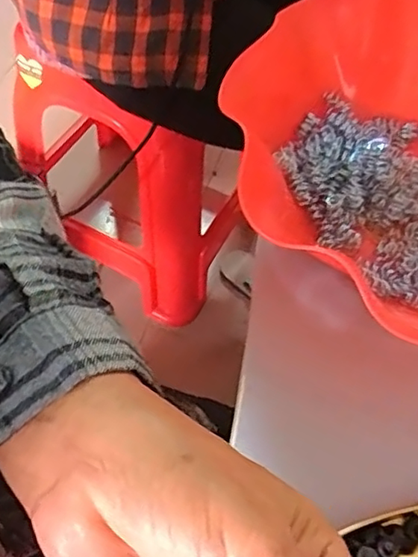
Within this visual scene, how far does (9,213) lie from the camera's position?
27.3 centimetres

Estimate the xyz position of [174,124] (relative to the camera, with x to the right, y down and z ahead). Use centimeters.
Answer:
(-4.5, -19.5, 72.8)

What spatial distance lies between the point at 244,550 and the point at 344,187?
21.7cm

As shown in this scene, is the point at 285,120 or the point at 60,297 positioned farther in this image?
the point at 285,120

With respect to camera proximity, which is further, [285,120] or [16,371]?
[285,120]

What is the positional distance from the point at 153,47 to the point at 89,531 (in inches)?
23.36

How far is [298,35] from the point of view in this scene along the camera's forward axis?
32.7cm

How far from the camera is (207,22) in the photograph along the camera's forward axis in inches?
26.08

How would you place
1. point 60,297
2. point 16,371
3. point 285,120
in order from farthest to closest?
point 285,120, point 60,297, point 16,371

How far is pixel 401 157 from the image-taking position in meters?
0.344

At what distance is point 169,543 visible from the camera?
166 mm

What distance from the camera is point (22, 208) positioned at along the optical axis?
28.0cm

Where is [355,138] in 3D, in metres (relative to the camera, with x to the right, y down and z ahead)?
(0.084, -0.081, 0.338)

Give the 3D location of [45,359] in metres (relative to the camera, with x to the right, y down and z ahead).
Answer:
(-0.058, 0.029, 0.201)

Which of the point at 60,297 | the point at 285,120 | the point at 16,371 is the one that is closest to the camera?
the point at 16,371

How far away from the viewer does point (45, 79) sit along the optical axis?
2.671ft

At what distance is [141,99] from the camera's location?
700 millimetres

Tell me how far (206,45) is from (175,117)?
9.2 centimetres

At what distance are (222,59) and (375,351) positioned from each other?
0.533 metres

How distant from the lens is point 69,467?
0.590 ft

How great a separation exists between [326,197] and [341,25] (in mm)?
107

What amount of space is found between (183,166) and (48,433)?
2.368 ft
